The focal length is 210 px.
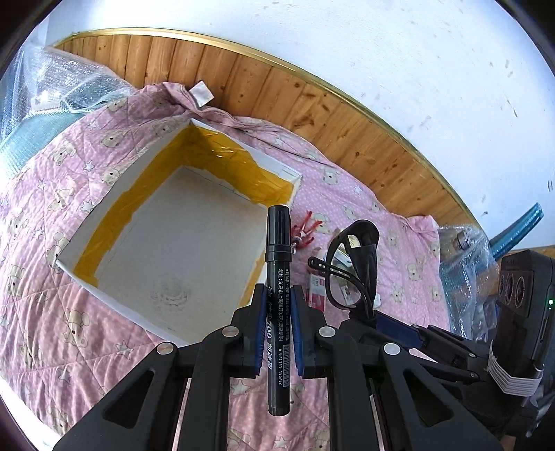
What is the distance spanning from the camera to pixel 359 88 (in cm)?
39.2

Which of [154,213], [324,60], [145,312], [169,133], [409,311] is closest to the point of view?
[145,312]

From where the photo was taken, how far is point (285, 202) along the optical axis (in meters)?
0.354

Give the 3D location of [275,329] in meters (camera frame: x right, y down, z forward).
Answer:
(-0.001, 0.053, 0.112)

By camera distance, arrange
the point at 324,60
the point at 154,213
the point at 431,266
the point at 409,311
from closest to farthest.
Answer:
the point at 154,213 → the point at 324,60 → the point at 409,311 → the point at 431,266

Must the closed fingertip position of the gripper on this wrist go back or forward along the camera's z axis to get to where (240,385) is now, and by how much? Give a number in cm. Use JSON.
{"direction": "forward", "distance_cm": 12.3}

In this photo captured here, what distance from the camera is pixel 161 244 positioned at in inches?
12.14

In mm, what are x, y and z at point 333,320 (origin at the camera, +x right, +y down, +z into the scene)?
(108, 163, 374)

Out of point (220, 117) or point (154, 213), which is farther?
point (220, 117)

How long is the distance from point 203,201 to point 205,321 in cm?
21.7

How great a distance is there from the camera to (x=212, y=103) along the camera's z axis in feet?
1.588

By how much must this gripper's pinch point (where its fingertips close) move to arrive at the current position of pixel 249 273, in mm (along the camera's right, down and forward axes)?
(-46, 31, 222)

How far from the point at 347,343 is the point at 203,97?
57.3cm

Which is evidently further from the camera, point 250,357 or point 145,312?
point 145,312

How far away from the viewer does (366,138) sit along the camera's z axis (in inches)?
19.21

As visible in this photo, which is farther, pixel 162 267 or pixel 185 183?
pixel 185 183

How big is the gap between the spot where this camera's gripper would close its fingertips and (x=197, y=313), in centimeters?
21.1

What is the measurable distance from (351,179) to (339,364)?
1.877 ft

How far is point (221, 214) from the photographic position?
1.264ft

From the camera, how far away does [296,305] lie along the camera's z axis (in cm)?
10.0

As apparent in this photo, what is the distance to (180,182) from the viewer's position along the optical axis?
1.222ft

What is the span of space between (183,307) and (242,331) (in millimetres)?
245

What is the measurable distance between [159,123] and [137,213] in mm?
269

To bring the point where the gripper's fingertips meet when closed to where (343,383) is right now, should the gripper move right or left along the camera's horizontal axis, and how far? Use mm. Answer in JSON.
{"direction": "right", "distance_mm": 21}

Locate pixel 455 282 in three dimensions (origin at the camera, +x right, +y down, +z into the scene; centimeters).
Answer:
(75.7, 20.2, 65.2)

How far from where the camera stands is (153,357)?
6.0cm

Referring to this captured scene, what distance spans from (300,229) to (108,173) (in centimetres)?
41.4
